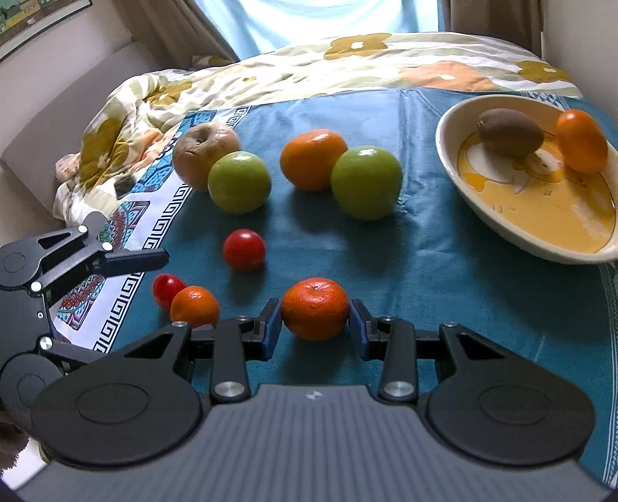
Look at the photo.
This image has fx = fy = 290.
If the apple at (365,177) stays put and the kiwi at (511,133) is nudged so they separate, which way is the kiwi at (511,133) nudged, left or right, as the camera sees it?
Right

Someone faces the lens and wants the kiwi at (511,133). Starting from the big orange at (314,307), which way should they reach, their right or left?
Left

If the image is revealed gradually from the bottom up, which of the kiwi at (511,133) or the big orange at (314,307) appears first?
The big orange

